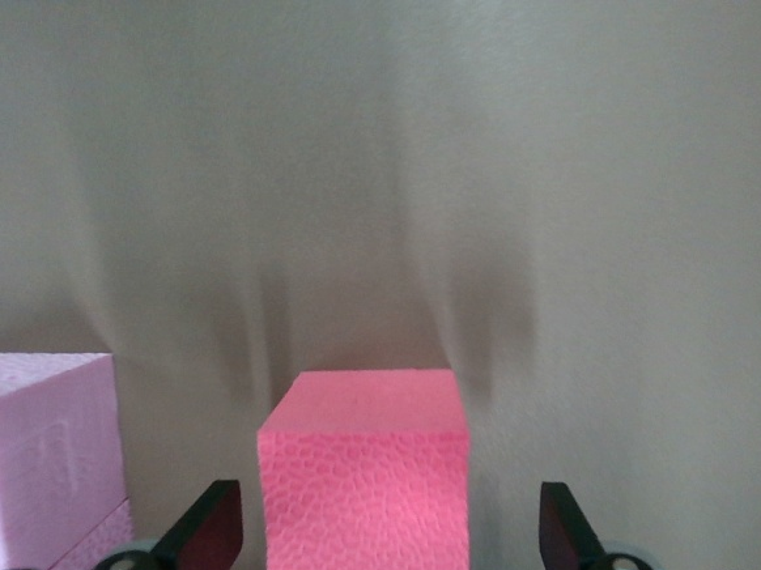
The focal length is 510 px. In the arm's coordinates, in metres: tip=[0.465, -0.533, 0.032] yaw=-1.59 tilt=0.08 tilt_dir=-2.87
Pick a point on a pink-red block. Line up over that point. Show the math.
Pink-red block: pixel (366, 505)
Where the gripper would land: (390, 510)
Error right in the image ≈ -0.005 m
Error up in the image ≈ 0.015 m
Image right, in the arm's axes = (cos(yaw), sin(yaw)) = (cos(-1.59), sin(-1.59)) = (-0.019, -1.000)
Image up, in the arm's axes = (-sin(yaw), cos(yaw)) = (1.000, -0.019)
Move = error right · image right + error up · image up = -0.005 · (-0.019, -1.000) + 0.015 · (1.000, -0.019) = (0.015, 0.005) m
Target = tip + move = (0.465, -0.533) + (0.015, 0.005) = (0.480, -0.528) m
Distance to move = √(0.015² + 0.005²) = 0.016 m
Lined up before the move (within 0.02 m)? 0.016 < 0.02, so yes
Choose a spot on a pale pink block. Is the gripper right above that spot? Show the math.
Pale pink block: pixel (50, 458)
Where the gripper would land: (390, 510)
Error right in the image ≈ -0.111 m
Error up in the image ≈ 0.018 m
Image right, in the arm's axes = (cos(yaw), sin(yaw)) = (cos(-1.59), sin(-1.59)) = (-0.019, -1.000)
Image up, in the arm's axes = (-sin(yaw), cos(yaw)) = (1.000, -0.019)
Move = error right · image right + error up · image up = -0.111 · (-0.019, -1.000) + 0.018 · (1.000, -0.019) = (0.020, 0.111) m
Target = tip + move = (0.465, -0.533) + (0.020, 0.111) = (0.485, -0.422) m
Distance to move = √(0.020² + 0.111²) = 0.113 m
Lined up (within 0.02 m)? 0.113 ≥ 0.02, so no
